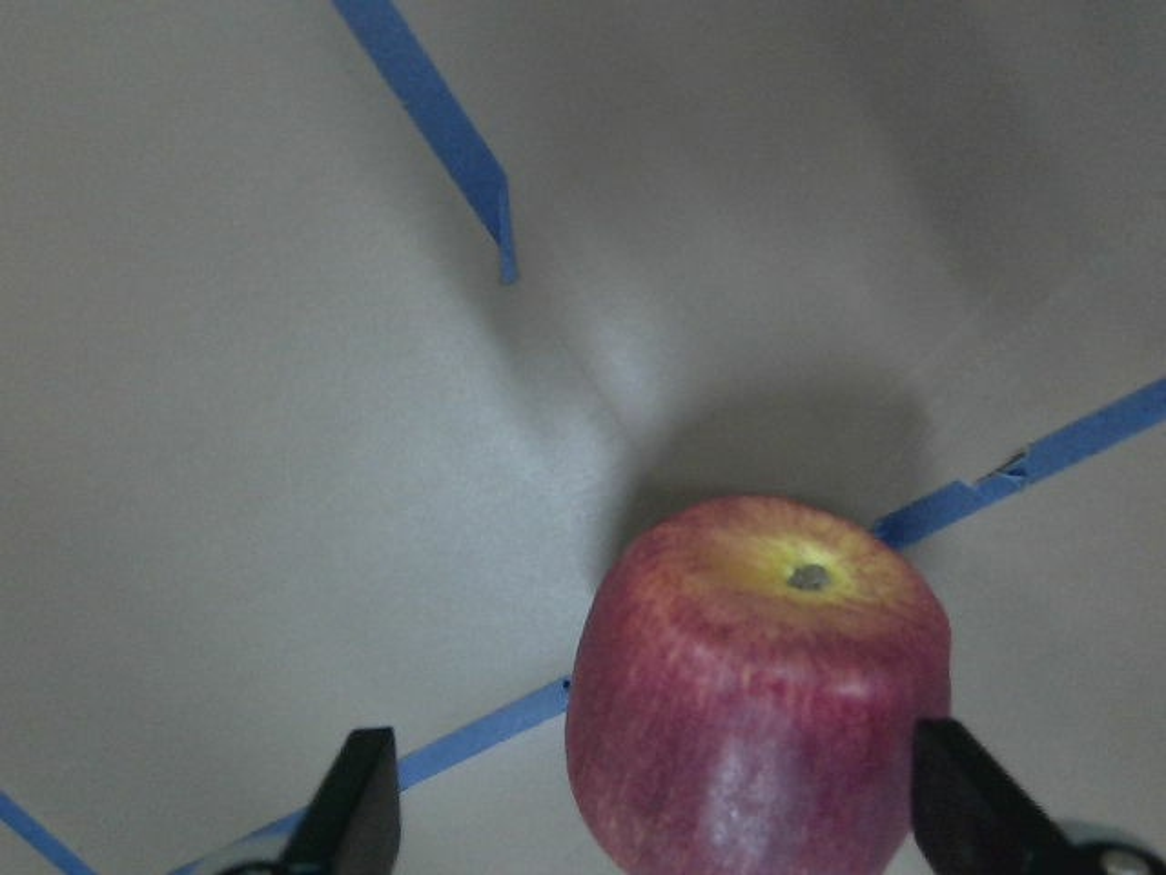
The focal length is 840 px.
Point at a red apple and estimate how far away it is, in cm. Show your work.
Pixel: (762, 657)
Edges: (572, 685), (948, 685)
Size in the image = 948 - 572 = 376 px
True size ≈ 7.2 cm
Distance = focal length × true size / size in the image = 840 × 7.2 / 376 = 16.1 cm
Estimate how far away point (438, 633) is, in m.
0.222
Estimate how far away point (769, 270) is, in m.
0.178
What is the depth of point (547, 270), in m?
0.182
